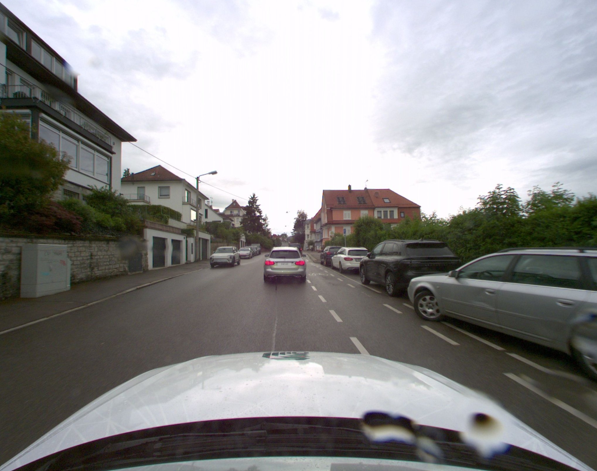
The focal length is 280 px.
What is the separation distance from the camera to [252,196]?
74.3m

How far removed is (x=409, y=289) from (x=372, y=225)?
751 inches

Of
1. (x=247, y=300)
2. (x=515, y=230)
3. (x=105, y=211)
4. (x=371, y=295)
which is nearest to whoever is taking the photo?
(x=247, y=300)

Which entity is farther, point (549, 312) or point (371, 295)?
point (371, 295)

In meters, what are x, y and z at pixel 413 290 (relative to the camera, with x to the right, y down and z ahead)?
(2.42, 1.16, 6.15)

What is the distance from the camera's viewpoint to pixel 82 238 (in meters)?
11.2

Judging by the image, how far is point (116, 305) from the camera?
7769 millimetres

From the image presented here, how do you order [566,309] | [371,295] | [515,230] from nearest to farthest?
[566,309] → [371,295] → [515,230]

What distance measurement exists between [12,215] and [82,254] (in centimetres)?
260

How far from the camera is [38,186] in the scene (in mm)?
8995

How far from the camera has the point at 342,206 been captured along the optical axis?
56.3 meters

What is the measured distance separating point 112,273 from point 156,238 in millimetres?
6253

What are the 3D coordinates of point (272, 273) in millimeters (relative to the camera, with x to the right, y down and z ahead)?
(-1021, 1430, 10780)

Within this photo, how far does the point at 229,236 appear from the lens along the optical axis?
149 feet

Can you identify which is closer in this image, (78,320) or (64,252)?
(78,320)

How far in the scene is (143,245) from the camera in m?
16.6

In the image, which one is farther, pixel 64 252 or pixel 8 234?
pixel 64 252

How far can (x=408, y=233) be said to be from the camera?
1654cm

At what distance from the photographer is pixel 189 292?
9607 mm

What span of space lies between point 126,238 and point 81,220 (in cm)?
328

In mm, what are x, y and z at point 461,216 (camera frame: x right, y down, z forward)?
(6350, -740, 11580)

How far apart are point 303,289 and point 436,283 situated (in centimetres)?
488

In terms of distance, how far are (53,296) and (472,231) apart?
559 inches
